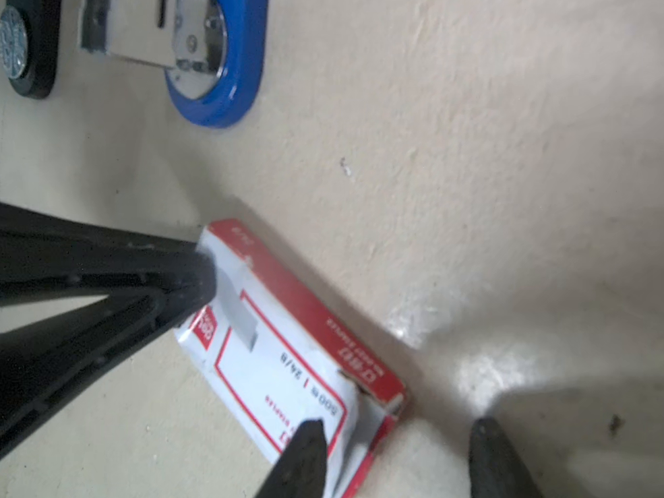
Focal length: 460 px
right shift needed to reach the box at [282, 359]? Return a boolean.

false

What forward advance puts the fingertips level with the box at [282, 359]? Reply in plain English.

0.9 inches.

